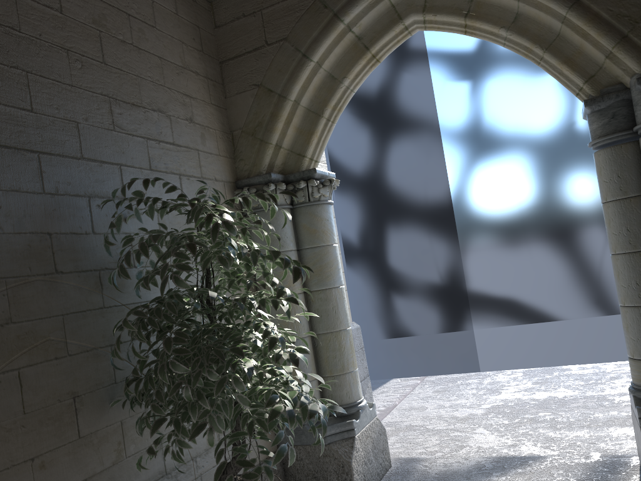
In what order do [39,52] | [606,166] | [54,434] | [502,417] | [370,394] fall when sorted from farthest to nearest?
[370,394] > [502,417] > [606,166] > [39,52] > [54,434]

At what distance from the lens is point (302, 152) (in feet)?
9.75

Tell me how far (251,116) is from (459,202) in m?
2.05

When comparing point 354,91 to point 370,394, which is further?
point 370,394

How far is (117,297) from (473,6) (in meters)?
2.05

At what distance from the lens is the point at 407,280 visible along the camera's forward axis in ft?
14.8

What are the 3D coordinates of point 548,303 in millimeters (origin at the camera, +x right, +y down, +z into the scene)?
(1684, 274, 4104)

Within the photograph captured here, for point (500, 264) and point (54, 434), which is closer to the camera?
point (54, 434)

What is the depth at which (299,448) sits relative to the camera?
9.34ft

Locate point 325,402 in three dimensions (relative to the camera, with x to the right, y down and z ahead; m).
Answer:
(0.02, 0.52, 2.11)

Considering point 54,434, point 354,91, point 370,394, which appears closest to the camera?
point 54,434

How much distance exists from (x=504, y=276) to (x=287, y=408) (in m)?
2.99

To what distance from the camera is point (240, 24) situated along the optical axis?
2911 mm

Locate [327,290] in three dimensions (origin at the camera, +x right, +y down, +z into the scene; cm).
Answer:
(4, 13, 295)

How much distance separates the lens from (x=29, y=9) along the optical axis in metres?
1.89

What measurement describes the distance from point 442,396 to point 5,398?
3724 millimetres

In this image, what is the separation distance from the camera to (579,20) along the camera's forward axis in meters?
2.28

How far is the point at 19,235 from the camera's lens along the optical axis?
1.72 meters

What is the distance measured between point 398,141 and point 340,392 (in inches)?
92.7

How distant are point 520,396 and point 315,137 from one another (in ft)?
8.81

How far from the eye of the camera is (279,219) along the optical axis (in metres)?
2.89

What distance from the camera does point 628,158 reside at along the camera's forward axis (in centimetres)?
234
